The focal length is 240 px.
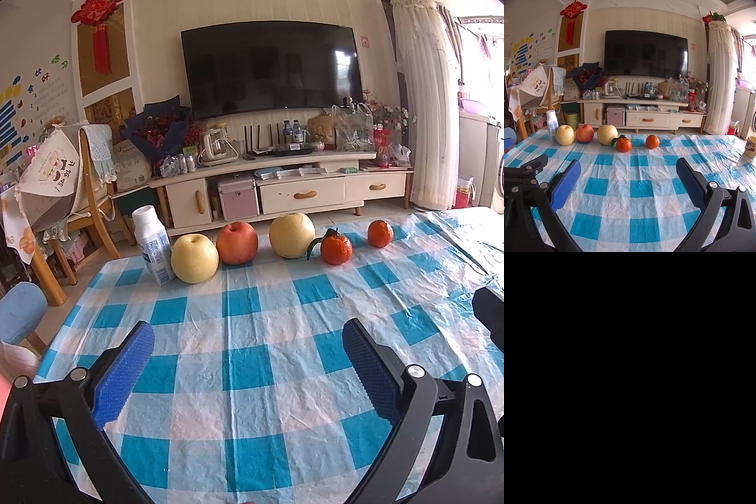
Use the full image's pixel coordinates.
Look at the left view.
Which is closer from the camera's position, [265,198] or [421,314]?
[421,314]

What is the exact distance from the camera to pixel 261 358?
0.253 m

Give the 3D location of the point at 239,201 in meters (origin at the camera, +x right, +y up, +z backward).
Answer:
(-0.073, 0.294, -1.366)

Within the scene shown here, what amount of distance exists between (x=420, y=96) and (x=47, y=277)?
2.657m

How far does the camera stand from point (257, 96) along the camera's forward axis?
1331mm

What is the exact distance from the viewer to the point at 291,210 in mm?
1455

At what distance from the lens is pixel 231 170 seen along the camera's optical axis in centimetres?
132.8

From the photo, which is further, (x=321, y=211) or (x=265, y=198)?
(x=321, y=211)

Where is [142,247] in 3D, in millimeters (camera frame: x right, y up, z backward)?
(-180, 7, -363)

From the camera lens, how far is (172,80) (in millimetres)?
1230

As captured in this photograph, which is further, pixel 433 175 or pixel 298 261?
pixel 433 175

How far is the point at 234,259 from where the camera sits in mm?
409

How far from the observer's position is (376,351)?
3.09 inches

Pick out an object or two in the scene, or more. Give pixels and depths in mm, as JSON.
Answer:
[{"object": "pale printed label", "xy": [153, 244], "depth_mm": 362}, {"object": "yellow pear-like fruit", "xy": [194, 258], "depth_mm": 361}, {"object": "blue-and-white checked plastic cloth", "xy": [248, 310], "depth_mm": 325}]

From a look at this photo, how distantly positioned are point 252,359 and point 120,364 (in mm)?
204

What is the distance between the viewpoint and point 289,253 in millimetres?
406

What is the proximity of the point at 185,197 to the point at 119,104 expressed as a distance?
0.893 meters

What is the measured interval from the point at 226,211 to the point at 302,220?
3.417 ft
